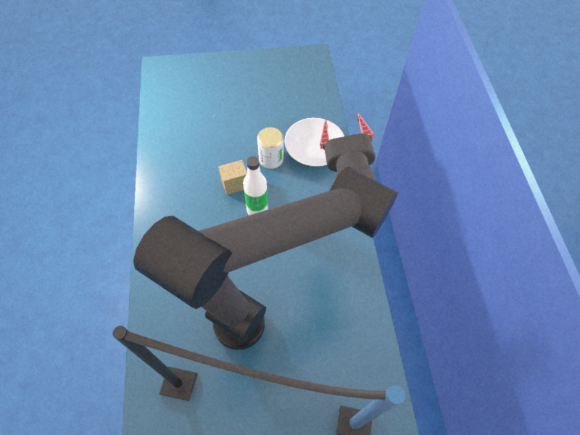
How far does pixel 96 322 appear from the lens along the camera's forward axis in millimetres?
1917

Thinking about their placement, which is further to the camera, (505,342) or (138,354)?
(505,342)

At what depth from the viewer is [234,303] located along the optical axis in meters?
0.864

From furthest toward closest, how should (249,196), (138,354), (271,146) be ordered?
1. (271,146)
2. (249,196)
3. (138,354)

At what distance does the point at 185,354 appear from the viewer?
71.0 cm

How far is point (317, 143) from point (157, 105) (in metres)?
0.541

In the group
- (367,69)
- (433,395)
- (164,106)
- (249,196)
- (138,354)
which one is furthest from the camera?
(367,69)

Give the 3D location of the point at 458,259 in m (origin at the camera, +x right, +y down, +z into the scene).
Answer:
(0.548, 0.136, 1.481)

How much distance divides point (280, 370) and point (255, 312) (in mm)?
183

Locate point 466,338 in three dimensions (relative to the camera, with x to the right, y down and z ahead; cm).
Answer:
(57.3, 39.2, 147.9)

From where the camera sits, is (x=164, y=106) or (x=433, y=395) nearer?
(x=164, y=106)

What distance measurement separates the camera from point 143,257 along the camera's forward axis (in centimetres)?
62.9

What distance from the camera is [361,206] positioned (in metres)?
0.800

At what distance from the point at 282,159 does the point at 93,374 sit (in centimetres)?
119.2

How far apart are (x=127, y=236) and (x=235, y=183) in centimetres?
103.7

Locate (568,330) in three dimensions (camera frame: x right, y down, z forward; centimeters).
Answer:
(59.5, 24.3, 97.5)

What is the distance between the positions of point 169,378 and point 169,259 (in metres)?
0.444

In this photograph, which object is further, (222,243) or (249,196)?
(249,196)

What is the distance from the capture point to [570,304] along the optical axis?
3.150 ft

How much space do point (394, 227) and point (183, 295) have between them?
1.647 meters

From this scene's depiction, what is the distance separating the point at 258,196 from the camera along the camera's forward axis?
1190mm

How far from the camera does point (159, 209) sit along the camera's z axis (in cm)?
129.8

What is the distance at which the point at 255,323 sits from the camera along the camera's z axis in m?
1.042
